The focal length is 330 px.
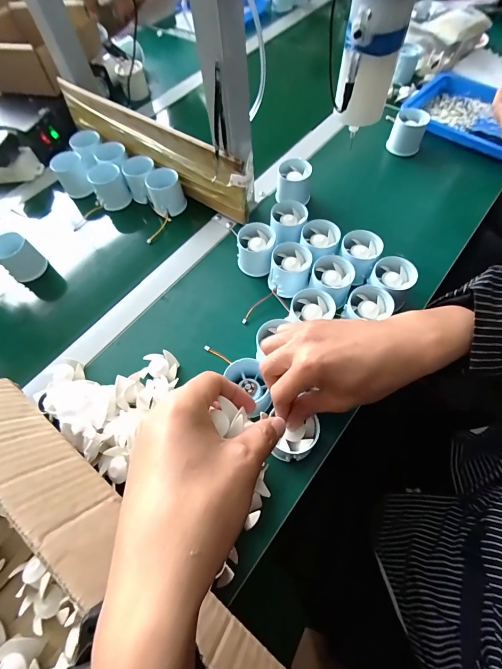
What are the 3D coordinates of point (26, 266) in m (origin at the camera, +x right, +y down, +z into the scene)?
(-0.341, -0.104, 0.495)

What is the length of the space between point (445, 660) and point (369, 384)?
34.9 cm

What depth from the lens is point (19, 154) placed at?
1.957 ft

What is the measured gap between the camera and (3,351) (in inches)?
29.25

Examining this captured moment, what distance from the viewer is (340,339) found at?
269mm

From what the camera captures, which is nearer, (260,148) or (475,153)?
(475,153)

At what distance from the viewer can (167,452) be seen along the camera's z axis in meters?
0.168

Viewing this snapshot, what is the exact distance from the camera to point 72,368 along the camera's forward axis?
0.400 meters

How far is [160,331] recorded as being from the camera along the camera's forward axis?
431 millimetres

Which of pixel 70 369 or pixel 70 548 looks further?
pixel 70 369

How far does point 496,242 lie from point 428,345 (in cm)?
60.7

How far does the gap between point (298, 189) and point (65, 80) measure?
0.446 metres

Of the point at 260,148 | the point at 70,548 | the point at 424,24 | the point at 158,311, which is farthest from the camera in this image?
the point at 260,148

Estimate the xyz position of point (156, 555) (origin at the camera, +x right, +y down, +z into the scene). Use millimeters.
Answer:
(-41, 95, 140)

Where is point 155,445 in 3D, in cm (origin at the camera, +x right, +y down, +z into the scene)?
(-5.1, 5.9, 17.2)

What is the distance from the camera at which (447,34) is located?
0.670 m

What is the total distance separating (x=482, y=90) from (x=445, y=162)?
0.714 feet

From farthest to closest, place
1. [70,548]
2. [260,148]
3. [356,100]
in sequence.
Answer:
[260,148], [356,100], [70,548]

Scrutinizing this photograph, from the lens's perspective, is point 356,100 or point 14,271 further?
point 14,271

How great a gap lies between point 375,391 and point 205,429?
154 millimetres

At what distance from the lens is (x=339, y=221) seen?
0.559 m

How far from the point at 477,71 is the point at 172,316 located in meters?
0.801

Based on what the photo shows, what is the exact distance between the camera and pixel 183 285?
0.475m
